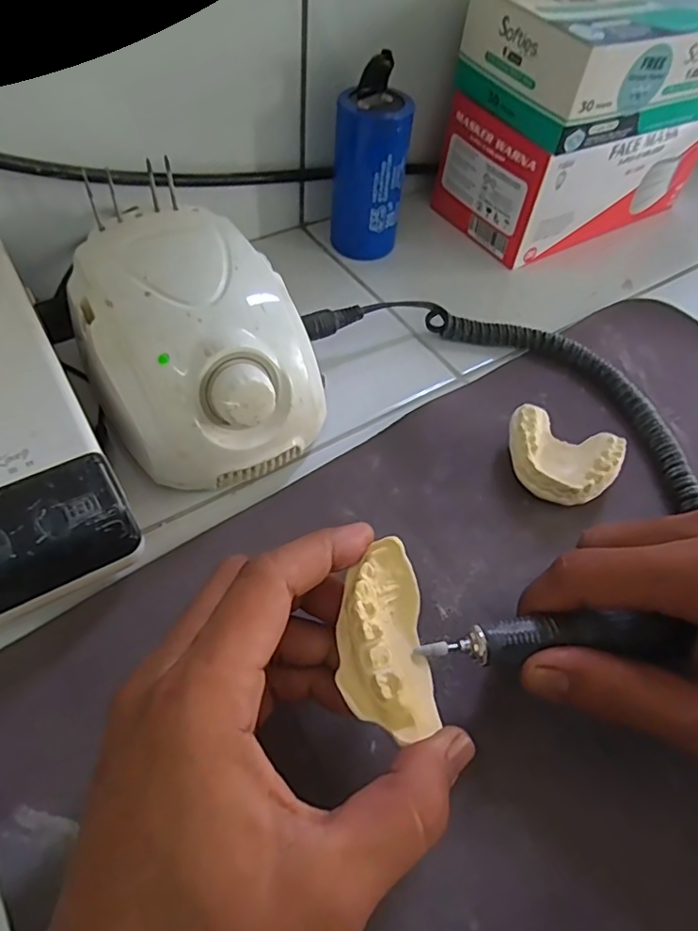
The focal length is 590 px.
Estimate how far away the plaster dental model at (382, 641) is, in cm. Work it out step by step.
Edge pixels: (373, 542), (407, 746)
Real span ≈ 7.7 cm
Apparent span = sqrt((407 - 373)^2 + (746 - 542)^2) = 207 px
Depth = focal length * real span / apparent span = 590 * 7.7 / 207 = 21.9 cm
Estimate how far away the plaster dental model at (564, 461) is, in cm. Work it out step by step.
Edge pixels: (508, 430), (620, 471)
Real span ≈ 6.5 cm
Apparent span = sqrt((620 - 508)^2 + (471 - 430)^2) = 119 px
Depth = focal length * real span / apparent span = 590 * 6.5 / 119 = 32.2 cm
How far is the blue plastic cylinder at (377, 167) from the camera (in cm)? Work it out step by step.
Edge pixels: (382, 49), (358, 261)
Real span ≈ 14.6 cm
Apparent span = sqrt((382 - 358)^2 + (261 - 49)^2) = 213 px
Depth = focal length * real span / apparent span = 590 * 14.6 / 213 = 40.4 cm
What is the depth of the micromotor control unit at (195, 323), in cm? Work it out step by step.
Edge pixels: (109, 174), (242, 482)
Real span ≈ 17.9 cm
Apparent span = sqrt((242 - 109)^2 + (482 - 174)^2) = 335 px
Depth = focal length * real span / apparent span = 590 * 17.9 / 335 = 31.5 cm
